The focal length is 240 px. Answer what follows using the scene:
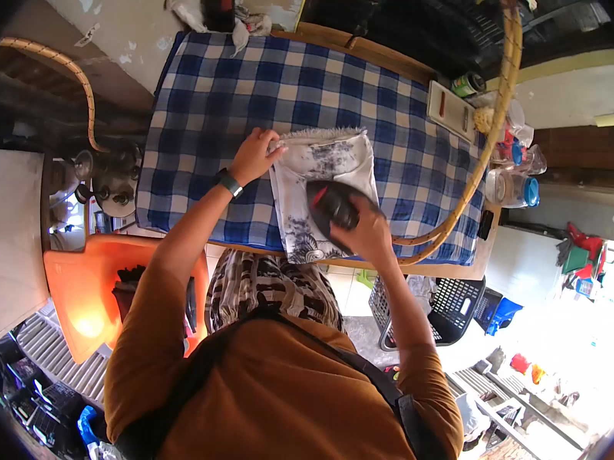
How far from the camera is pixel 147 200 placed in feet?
1.519

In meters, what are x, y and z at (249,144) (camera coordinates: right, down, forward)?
(-0.111, -0.163, 0.425)

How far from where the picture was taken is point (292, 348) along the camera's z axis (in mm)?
213

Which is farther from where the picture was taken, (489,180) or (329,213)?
(489,180)

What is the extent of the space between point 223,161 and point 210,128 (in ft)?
0.289

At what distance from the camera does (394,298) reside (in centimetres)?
37.4

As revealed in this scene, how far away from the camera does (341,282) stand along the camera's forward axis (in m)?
1.434

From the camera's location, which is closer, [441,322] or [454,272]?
[454,272]

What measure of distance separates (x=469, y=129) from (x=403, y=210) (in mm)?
378

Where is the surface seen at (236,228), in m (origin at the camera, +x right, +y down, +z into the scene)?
(-0.156, -0.003, 0.512)

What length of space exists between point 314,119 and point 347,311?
4.135 feet

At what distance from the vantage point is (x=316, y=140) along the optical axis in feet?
1.658

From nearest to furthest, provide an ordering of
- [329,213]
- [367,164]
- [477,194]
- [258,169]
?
[329,213]
[258,169]
[367,164]
[477,194]

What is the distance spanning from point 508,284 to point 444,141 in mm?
1734

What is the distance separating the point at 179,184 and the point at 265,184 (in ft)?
0.663

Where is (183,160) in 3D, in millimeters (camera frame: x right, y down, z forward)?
(-283, -157, 471)

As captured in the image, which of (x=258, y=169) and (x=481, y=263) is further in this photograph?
(x=481, y=263)

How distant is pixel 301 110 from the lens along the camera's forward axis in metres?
0.492

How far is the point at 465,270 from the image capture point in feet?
2.375

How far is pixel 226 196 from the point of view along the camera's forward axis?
0.388 m

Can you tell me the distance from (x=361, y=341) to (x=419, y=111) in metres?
1.492

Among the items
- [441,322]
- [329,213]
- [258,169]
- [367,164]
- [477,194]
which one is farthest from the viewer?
[441,322]

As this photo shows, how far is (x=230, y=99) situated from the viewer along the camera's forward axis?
0.463m
